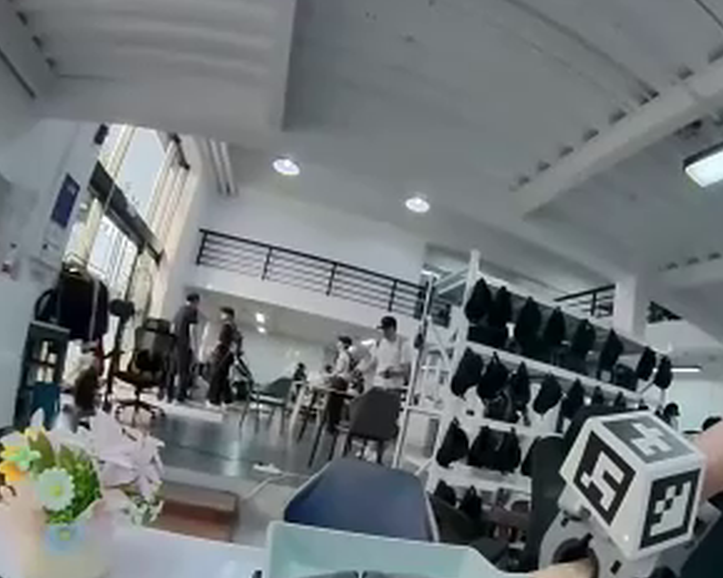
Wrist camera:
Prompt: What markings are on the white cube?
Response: The white cube has black square markers with white shapes inside them.

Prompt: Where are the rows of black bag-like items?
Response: They are on the white shelving rack.

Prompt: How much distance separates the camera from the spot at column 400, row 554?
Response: From where the picture was taken, the spot at column 400, row 554 is about 0.27 metres away.

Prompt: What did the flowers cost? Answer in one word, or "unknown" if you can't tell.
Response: Unknown

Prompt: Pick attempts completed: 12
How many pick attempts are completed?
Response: 12 pick attempts are completed.

